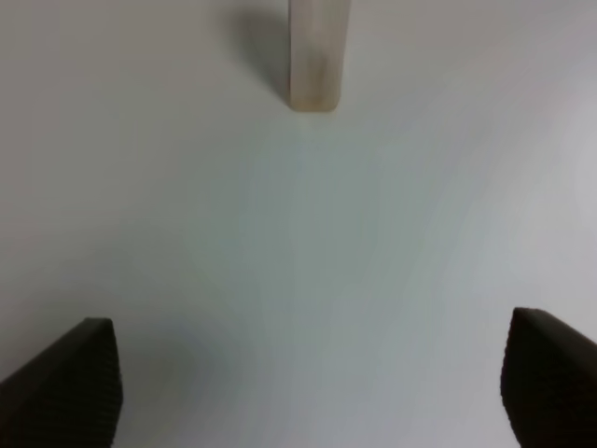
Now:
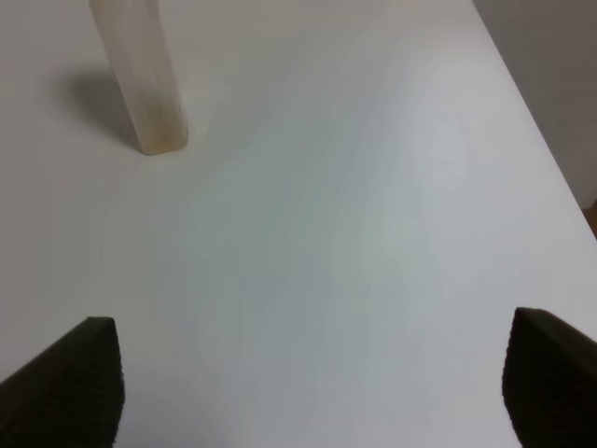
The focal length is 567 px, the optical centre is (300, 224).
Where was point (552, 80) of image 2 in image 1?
out of view
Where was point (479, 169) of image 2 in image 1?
out of view
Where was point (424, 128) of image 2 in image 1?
out of view
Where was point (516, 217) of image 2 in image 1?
out of view
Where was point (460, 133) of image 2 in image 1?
out of view
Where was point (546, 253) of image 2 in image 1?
out of view
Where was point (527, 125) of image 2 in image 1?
out of view
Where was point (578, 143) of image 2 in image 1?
out of view
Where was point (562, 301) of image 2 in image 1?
out of view
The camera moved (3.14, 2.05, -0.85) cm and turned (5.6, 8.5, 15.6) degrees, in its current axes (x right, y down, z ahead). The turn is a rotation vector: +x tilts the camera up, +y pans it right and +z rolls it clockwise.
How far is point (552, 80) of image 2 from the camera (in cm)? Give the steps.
Match in image 1: out of view, so can't triangulate
Depth ≈ 76.8 cm
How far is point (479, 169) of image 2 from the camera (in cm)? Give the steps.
Match in image 1: out of view, so can't triangulate
Depth ≈ 43.2 cm
